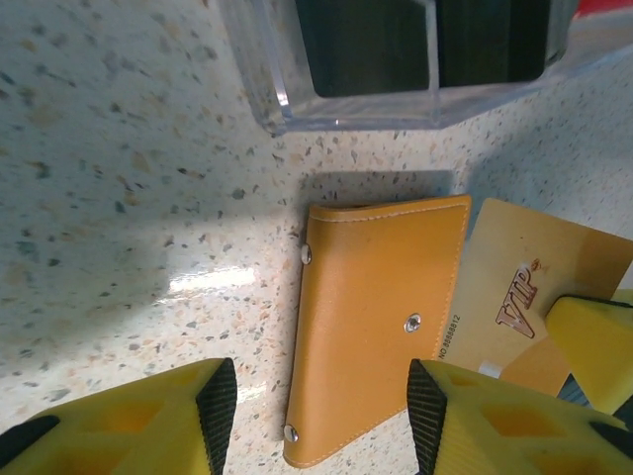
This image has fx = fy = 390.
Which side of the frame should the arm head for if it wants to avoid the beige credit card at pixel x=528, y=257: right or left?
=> Left
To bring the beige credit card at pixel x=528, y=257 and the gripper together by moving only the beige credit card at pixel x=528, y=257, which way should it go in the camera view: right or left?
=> Left
